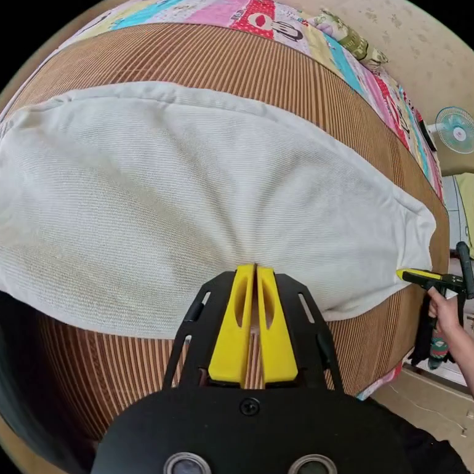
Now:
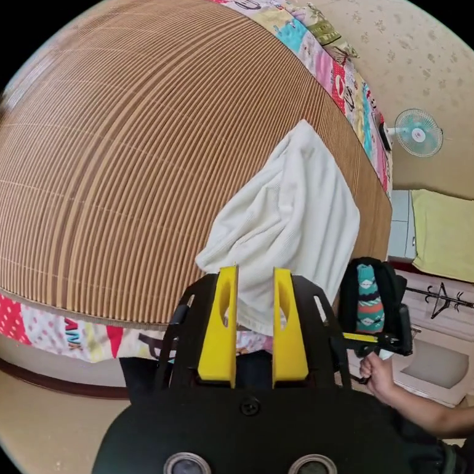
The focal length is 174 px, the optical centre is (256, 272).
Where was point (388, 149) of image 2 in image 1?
[434, 151]
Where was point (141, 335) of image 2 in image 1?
hidden
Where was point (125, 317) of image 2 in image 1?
hidden
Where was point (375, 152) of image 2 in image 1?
[429, 166]
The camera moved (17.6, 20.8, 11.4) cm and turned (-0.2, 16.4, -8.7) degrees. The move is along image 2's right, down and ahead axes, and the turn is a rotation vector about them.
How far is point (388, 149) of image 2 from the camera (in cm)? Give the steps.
Same point in image 1: (434, 151)
Lens distortion: too large to triangulate
Estimated depth ~ 81.8 cm
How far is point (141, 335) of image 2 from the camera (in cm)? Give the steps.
Same point in image 1: hidden, so can't triangulate
Estimated depth ~ 19.7 cm
